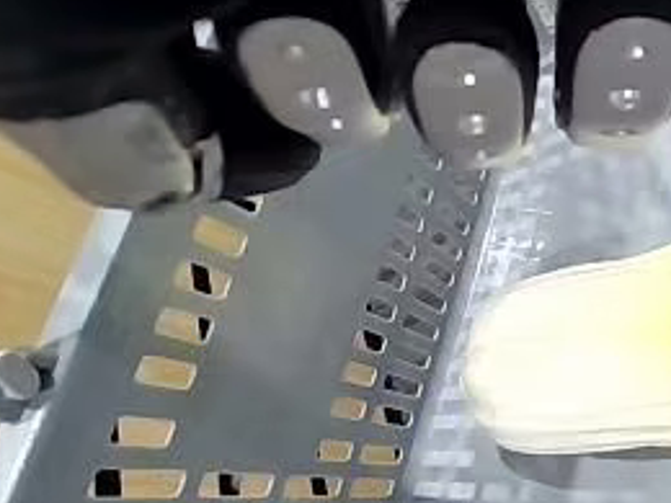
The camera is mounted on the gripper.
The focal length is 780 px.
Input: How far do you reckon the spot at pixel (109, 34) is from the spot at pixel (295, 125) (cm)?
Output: 3.0 cm
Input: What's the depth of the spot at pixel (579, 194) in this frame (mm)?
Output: 361 mm
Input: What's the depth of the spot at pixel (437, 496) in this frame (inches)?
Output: 13.5 in
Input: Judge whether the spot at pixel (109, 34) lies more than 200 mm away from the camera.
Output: no
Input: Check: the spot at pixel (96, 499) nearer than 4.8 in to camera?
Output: no
